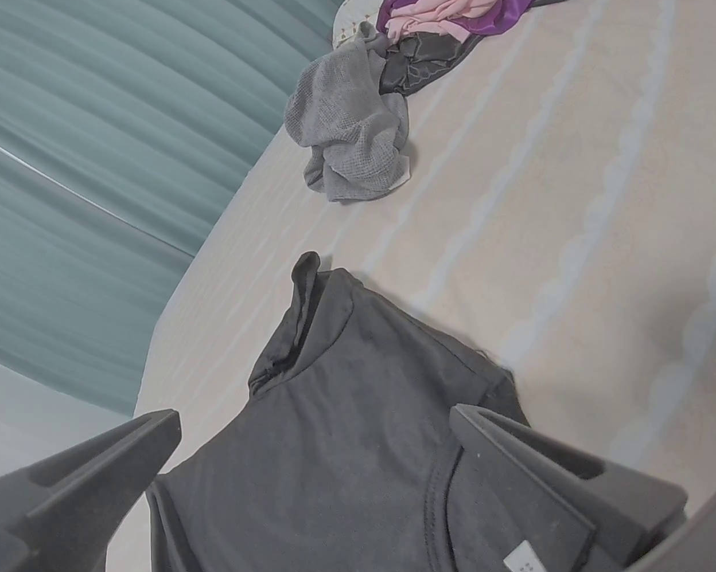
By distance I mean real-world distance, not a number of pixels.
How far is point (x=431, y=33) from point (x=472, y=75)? About 10.9 centimeters, straight-line.
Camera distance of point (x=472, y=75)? About 28.0 centimeters from the camera.
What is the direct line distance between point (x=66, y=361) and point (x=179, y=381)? Approximately 190.0 centimeters.
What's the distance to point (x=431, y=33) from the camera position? The camera is 31.6 centimeters from point (x=431, y=33).
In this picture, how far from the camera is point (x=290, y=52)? Roughly 114.2 centimeters from the viewpoint.
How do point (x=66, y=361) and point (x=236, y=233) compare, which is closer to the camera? It's point (x=236, y=233).
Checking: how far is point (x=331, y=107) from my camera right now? About 28.8 centimeters.
